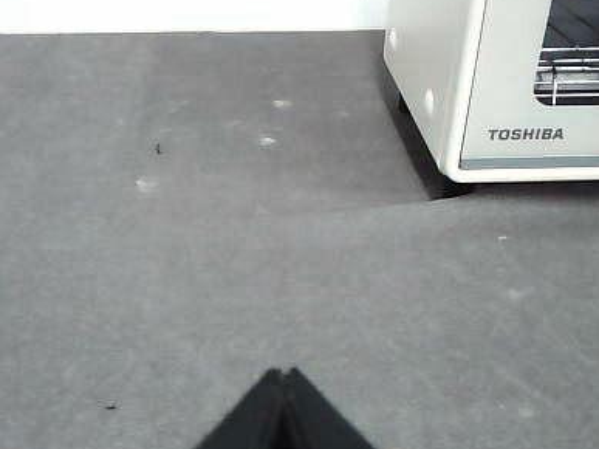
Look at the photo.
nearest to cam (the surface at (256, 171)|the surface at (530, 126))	The surface at (530, 126).
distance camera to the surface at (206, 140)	492 mm.
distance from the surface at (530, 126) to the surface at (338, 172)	121 mm.
